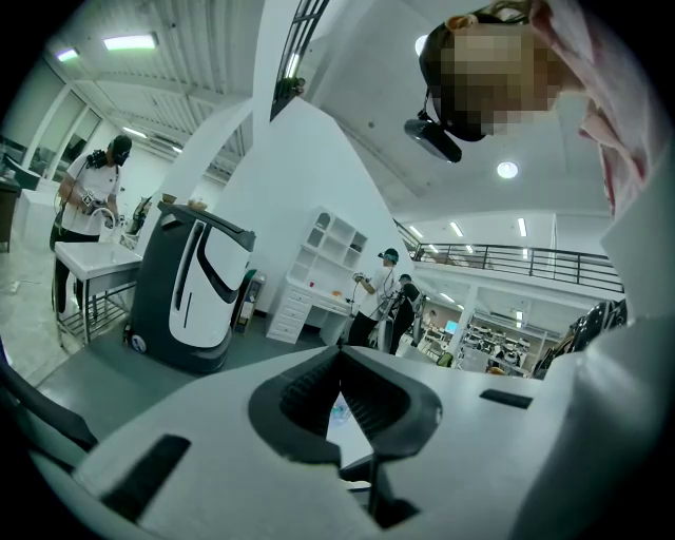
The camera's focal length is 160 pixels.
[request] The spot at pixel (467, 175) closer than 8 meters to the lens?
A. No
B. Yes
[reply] B
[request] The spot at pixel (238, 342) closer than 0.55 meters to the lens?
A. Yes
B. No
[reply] B
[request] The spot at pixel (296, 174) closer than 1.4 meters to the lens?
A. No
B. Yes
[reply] A
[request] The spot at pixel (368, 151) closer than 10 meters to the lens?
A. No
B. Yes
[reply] B
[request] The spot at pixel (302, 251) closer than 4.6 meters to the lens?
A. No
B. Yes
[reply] B
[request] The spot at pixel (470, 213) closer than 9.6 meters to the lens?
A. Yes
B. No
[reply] A
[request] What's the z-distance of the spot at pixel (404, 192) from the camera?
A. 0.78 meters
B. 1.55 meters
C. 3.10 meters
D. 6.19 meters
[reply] D
